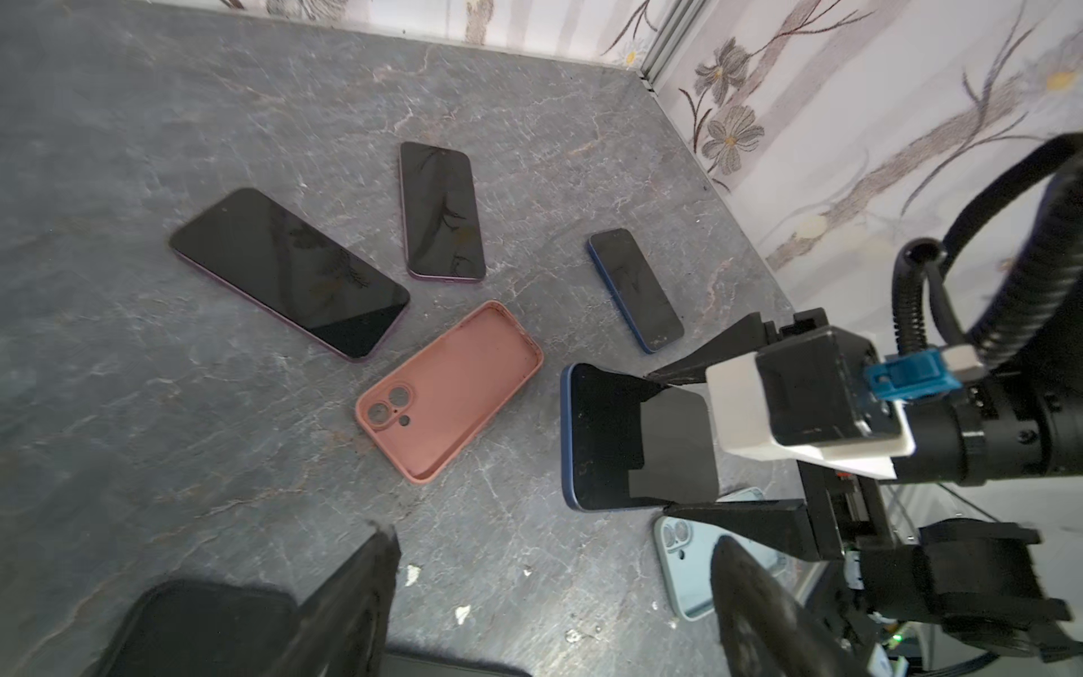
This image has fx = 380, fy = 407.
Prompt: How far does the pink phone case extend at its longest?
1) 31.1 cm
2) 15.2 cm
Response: 2

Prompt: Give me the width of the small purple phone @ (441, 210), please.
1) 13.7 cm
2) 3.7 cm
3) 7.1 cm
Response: 3

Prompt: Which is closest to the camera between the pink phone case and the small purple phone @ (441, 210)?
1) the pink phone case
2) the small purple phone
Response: 1

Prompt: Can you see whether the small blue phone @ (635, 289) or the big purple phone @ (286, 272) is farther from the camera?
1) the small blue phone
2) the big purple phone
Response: 1

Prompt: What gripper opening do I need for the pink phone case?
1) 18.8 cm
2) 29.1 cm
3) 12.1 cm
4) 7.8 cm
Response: 4

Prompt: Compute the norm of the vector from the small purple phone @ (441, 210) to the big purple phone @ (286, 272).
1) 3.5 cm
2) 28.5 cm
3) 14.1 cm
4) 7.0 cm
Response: 3

